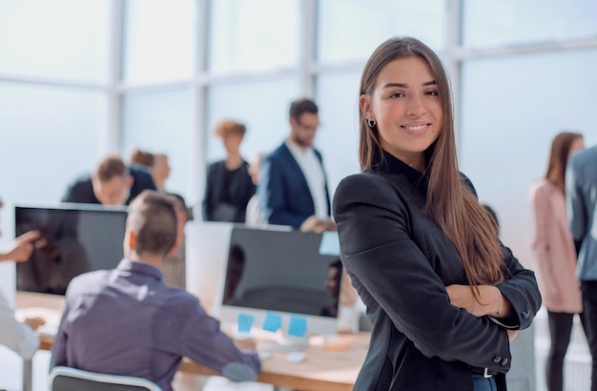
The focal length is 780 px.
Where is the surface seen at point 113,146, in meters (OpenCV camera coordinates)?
(-1.89, -0.50, 8.05)

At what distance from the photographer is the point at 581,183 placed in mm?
3518

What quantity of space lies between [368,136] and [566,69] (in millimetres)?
3532

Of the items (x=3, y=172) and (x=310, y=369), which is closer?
(x=310, y=369)

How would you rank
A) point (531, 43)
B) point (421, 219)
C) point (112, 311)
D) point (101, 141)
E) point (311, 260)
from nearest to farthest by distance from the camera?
point (421, 219)
point (112, 311)
point (311, 260)
point (531, 43)
point (101, 141)

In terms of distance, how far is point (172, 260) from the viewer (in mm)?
3260

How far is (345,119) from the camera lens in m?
5.89

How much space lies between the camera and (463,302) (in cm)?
134

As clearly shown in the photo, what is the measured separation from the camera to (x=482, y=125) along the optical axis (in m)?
5.04

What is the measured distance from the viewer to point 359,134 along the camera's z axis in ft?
4.87

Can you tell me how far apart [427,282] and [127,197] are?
3833mm

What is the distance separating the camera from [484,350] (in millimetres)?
1307

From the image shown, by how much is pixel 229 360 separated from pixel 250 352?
0.11 meters

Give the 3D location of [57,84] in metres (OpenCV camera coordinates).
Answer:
(-2.29, -1.06, 7.45)

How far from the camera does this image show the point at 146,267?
92.9 inches

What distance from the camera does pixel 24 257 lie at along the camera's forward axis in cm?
324

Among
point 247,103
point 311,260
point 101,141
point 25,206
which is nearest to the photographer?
point 311,260

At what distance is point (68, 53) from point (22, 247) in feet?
15.7

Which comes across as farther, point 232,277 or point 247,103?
point 247,103

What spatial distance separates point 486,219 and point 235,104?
18.0 ft

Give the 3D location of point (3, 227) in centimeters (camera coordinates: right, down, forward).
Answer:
(-267, 29, 708)

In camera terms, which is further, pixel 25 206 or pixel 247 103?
pixel 247 103

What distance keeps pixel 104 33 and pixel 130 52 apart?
33 cm
